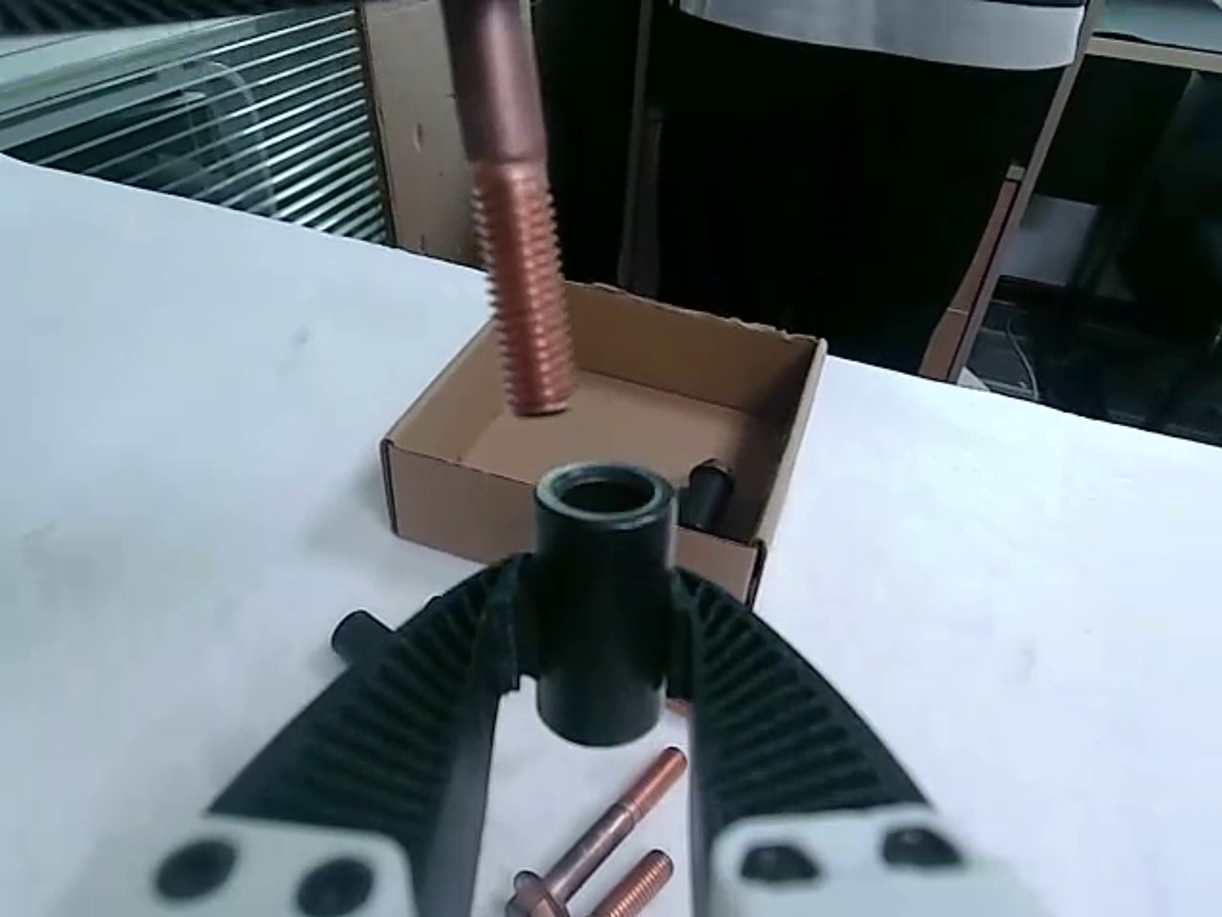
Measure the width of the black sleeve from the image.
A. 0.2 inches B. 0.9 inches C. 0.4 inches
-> B. 0.9 inches
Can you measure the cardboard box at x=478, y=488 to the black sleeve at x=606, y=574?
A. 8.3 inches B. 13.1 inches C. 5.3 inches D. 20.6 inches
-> A. 8.3 inches
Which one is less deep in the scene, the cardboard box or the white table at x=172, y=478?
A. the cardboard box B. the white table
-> A. the cardboard box
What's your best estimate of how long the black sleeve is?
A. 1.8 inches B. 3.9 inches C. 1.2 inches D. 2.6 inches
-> A. 1.8 inches
